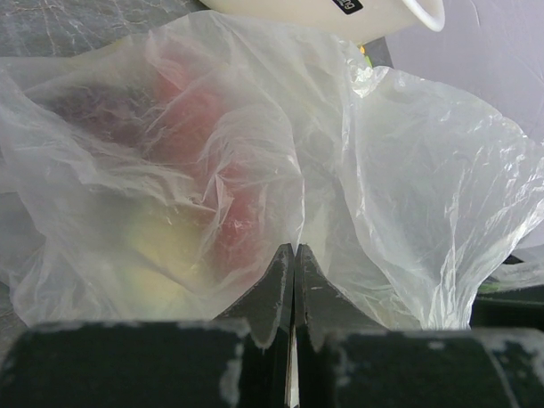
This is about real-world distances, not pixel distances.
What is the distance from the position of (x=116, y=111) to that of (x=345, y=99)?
0.385ft

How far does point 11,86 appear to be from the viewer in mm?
184

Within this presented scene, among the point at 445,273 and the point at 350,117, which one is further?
the point at 350,117

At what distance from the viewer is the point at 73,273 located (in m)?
0.178

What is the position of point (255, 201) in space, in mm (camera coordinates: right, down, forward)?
(-7, -1, 182)

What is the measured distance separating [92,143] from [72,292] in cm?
7.3

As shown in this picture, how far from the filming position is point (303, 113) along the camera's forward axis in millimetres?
189

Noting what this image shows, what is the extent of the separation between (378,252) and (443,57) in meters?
0.690

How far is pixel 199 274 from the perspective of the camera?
18.6 cm

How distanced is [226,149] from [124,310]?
0.293ft

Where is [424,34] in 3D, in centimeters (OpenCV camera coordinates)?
(29.7, -33.1, 73.0)

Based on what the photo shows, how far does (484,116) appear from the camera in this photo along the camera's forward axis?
0.181m

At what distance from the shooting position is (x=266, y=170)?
0.182 meters

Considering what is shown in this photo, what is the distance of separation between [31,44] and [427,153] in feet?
0.669

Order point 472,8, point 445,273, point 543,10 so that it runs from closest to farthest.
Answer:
1. point 445,273
2. point 543,10
3. point 472,8

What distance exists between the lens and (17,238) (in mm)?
174

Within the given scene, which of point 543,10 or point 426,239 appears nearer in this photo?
point 426,239

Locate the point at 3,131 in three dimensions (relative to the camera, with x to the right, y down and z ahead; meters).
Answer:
(-0.115, -0.031, 0.173)

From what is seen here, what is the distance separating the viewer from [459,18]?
69.2 cm

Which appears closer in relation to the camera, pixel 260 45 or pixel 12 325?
pixel 12 325

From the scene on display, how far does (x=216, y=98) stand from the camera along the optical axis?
20.0cm

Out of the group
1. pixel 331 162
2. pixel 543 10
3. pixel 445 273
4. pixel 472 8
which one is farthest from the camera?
pixel 472 8

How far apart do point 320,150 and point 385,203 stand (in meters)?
0.039
